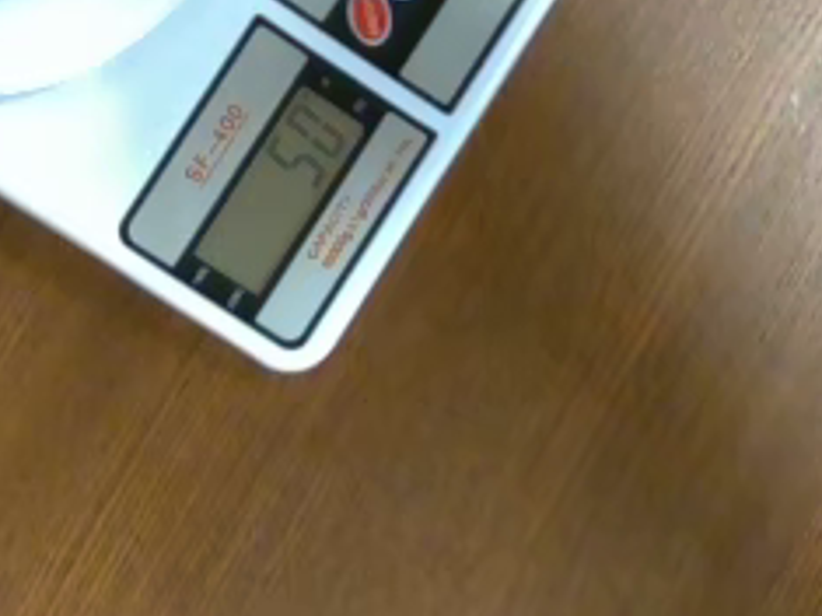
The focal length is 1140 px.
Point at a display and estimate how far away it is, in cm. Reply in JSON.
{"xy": [299, 162], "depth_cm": 29.2}
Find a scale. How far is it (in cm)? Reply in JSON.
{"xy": [211, 92], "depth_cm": 29.0}
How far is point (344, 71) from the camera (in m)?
0.293
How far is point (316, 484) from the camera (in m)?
0.306
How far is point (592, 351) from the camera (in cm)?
30.6
